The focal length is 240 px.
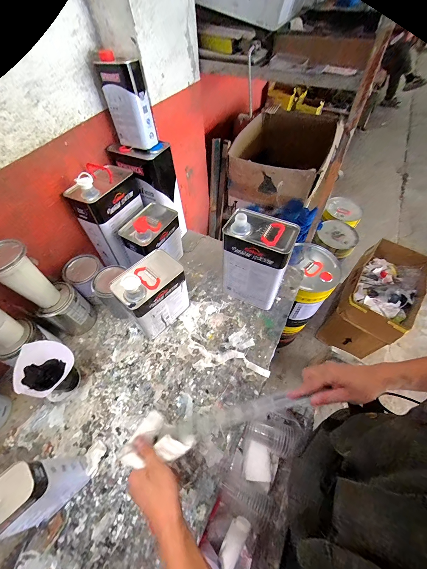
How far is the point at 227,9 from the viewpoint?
0.663m

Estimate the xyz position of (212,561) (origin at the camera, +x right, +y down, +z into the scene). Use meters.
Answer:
(-0.002, 0.594, 0.508)

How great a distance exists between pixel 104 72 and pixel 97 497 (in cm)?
92.5

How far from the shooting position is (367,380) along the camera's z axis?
0.384 m

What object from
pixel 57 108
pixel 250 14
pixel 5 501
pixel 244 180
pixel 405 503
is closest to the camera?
pixel 405 503

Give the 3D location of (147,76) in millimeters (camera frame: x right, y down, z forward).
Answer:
(-161, -508, 578)

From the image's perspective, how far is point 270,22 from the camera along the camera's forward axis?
2.054 ft

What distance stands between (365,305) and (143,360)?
107.9cm

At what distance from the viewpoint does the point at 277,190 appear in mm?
947

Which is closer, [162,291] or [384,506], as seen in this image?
[384,506]

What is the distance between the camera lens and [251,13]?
25.06 inches

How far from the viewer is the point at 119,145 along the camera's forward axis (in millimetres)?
675

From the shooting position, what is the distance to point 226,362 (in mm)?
633

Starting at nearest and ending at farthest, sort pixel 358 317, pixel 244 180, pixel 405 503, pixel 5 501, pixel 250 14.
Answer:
pixel 405 503 → pixel 5 501 → pixel 250 14 → pixel 244 180 → pixel 358 317

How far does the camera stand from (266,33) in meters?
0.640

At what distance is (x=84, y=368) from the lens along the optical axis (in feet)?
2.086

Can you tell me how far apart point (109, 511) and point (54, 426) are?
8.80 inches

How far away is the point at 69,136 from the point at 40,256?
1.051 ft

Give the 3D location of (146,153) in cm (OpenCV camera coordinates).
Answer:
(-18.7, -36.8, 66.3)

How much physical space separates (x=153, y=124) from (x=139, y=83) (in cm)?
8.6

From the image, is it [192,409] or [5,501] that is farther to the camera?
[192,409]

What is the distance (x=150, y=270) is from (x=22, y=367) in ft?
1.145
